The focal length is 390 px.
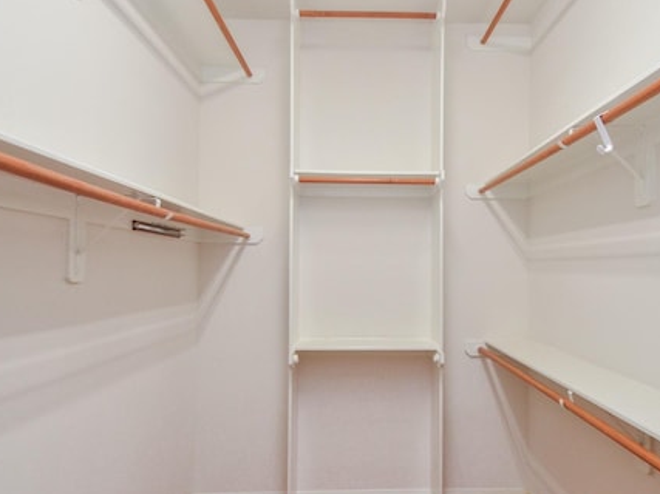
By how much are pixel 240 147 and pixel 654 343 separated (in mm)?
1913

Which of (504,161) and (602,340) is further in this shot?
(504,161)

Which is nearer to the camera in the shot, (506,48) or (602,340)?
(602,340)

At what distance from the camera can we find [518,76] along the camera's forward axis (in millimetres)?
1978

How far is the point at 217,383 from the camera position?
2048 mm

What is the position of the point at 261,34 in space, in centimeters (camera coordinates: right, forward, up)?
(-33, 209, 110)

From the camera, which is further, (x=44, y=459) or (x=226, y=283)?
(x=226, y=283)

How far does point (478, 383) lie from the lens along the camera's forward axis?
1943 millimetres

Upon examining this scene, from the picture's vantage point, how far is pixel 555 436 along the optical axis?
5.40 feet

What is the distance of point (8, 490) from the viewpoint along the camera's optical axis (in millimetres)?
993

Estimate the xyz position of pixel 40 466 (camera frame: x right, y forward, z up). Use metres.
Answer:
(-0.72, 1.08, -0.56)

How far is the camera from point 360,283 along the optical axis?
2006mm

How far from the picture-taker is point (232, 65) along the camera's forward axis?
2.05 meters

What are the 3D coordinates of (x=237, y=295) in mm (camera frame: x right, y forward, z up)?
(-452, 2051, -247)

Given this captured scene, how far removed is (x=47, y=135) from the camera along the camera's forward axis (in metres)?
1.12

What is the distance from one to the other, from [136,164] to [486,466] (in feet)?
6.96

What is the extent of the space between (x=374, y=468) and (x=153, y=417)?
1.08 m

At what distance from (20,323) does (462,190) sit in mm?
1790

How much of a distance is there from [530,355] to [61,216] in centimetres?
166

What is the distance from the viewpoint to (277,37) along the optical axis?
82.1 inches

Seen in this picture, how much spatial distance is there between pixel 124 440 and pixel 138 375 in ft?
0.71
